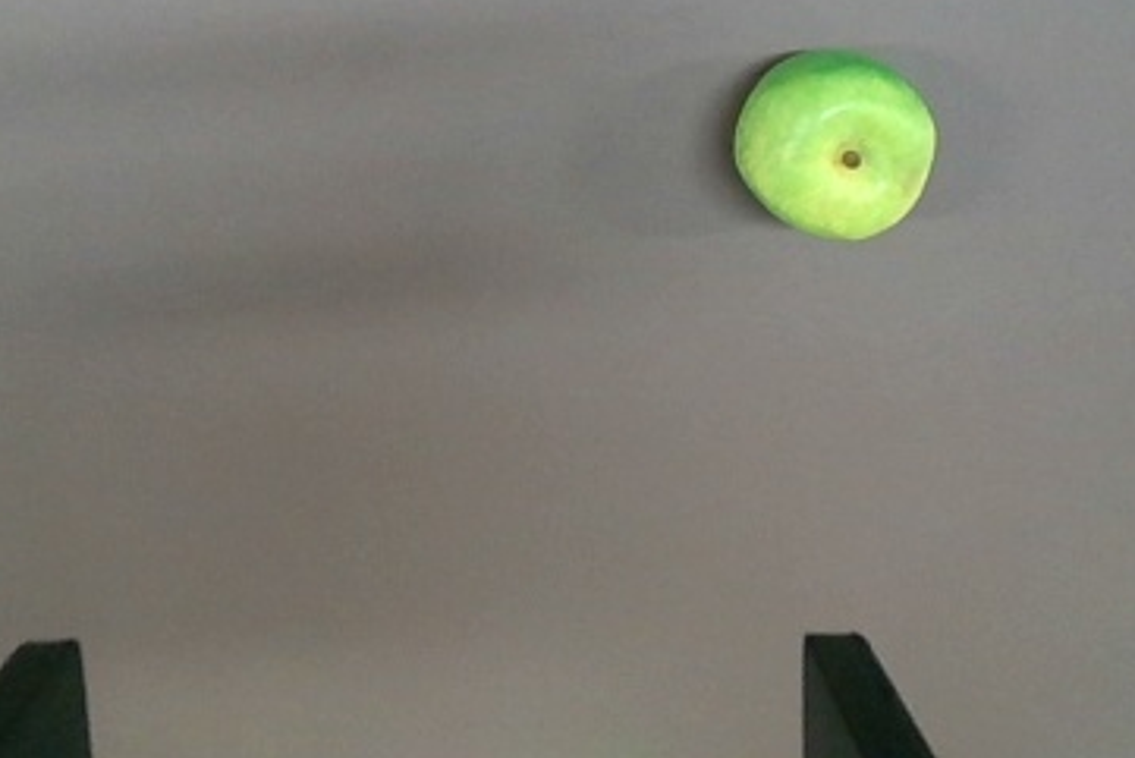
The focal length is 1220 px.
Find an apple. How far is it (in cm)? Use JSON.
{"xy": [837, 133], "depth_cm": 49.6}
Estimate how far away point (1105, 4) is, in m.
0.538
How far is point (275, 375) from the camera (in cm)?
59.9
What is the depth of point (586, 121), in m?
0.560
